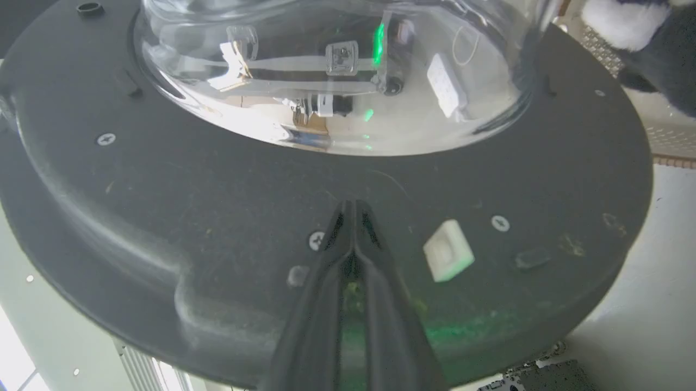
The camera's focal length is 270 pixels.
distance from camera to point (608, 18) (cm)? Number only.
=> 30.4
